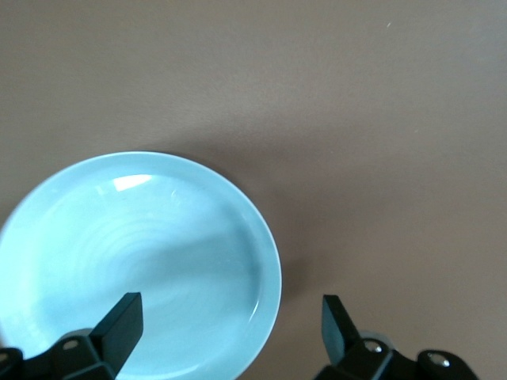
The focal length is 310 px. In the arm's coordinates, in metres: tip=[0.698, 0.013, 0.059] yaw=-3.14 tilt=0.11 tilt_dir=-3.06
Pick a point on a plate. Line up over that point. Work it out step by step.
Plate: at (154, 225)
Where the gripper would land: (230, 261)
Error right in the picture ≈ -0.054 m
Error up in the picture ≈ 0.030 m
Picture right, in the arm's axes = (cos(yaw), sin(yaw)) = (cos(-3.14), sin(-3.14)) = (-1.000, -0.002)
Picture up, in the arm's axes = (-sin(yaw), cos(yaw)) = (0.002, -1.000)
Move = error right × picture right + error up × picture up = -0.054 × (-1.000, -0.002) + 0.030 × (0.002, -1.000) = (0.054, -0.030) m
New position = tip + move = (0.698, 0.013) + (0.054, -0.030) = (0.752, -0.017) m
Distance to move = √(0.054² + (-0.030)²) = 0.062 m
Lined up before moving (within 0.02 m)? 0.062 ≥ 0.02, so no
